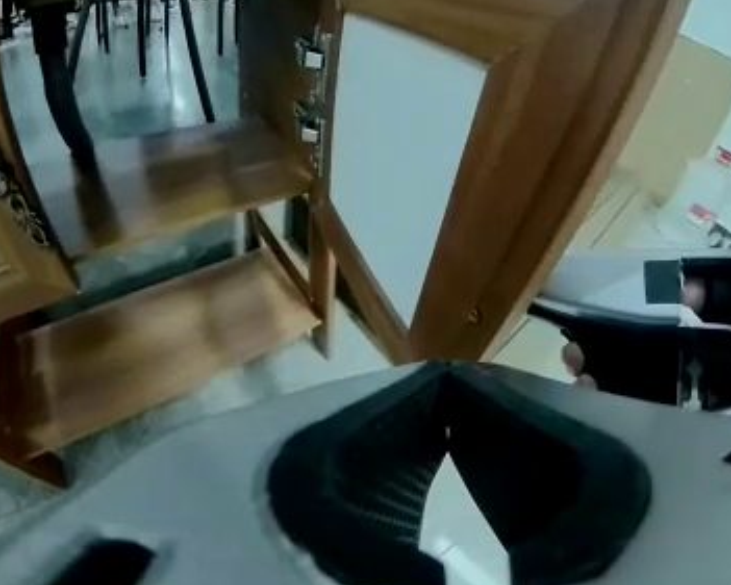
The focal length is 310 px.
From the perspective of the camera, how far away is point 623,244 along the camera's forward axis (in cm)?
90.8

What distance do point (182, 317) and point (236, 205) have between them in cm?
32.9

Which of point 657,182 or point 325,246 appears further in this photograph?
point 657,182

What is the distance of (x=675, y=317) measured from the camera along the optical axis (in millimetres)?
85

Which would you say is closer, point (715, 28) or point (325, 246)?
point (325, 246)

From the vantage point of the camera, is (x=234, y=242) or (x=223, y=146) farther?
(x=234, y=242)

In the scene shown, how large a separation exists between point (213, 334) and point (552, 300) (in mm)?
556

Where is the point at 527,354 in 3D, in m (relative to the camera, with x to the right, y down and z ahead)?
(0.361, 0.159, 0.673)

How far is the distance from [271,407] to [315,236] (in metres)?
0.39

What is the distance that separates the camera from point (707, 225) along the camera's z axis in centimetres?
93.4

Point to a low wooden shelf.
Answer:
(153,327)

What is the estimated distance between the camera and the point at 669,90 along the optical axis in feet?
3.25

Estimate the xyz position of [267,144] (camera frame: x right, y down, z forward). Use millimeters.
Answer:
(-146, -199, 414)

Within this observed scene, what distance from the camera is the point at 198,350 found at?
1.756 feet

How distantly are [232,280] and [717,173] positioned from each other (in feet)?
6.13

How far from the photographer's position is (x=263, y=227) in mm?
689

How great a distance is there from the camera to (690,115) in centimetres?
96.6

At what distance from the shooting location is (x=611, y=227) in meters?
0.96
